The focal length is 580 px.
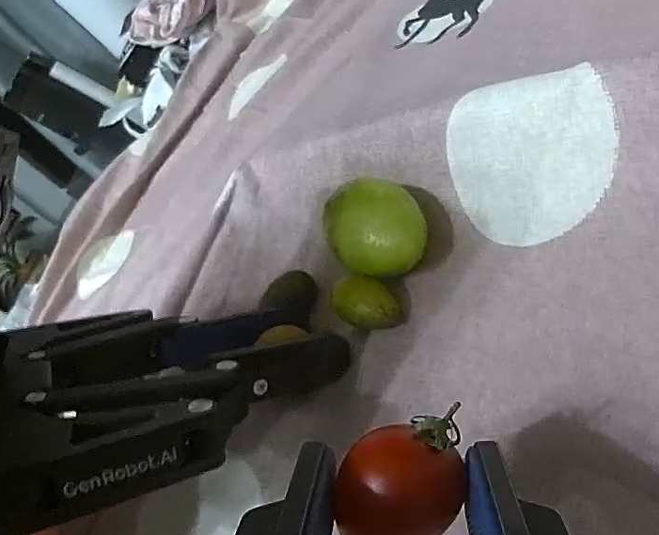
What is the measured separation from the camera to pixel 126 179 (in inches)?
20.66

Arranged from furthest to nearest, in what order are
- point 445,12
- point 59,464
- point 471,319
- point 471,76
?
1. point 445,12
2. point 471,76
3. point 471,319
4. point 59,464

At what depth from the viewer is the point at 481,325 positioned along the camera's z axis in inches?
7.06

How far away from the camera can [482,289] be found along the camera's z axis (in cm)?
18.7

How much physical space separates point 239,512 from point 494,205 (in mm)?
147

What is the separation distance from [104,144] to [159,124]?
974 mm

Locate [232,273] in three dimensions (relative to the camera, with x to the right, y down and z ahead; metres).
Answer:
(-0.046, 0.002, 0.275)

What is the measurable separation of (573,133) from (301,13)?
0.39 metres

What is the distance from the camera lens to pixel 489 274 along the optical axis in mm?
189

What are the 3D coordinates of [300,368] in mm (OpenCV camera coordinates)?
(-10, 34, 195)

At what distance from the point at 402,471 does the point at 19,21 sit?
5.487ft

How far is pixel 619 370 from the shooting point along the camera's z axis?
0.13 metres

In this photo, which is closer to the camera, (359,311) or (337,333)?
(359,311)

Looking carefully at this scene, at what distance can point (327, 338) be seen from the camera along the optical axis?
20.5cm

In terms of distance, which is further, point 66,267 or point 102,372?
point 66,267

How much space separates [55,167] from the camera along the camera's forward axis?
95.34 inches

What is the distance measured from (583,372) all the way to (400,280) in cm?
8.8

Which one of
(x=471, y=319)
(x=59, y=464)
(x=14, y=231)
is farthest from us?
(x=14, y=231)

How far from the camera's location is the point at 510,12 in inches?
11.02

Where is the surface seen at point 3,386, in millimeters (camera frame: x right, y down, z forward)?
(-103, 35, 158)

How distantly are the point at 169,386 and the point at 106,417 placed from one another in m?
0.02

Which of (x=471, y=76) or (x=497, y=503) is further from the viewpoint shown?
(x=471, y=76)

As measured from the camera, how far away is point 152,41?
2.434ft
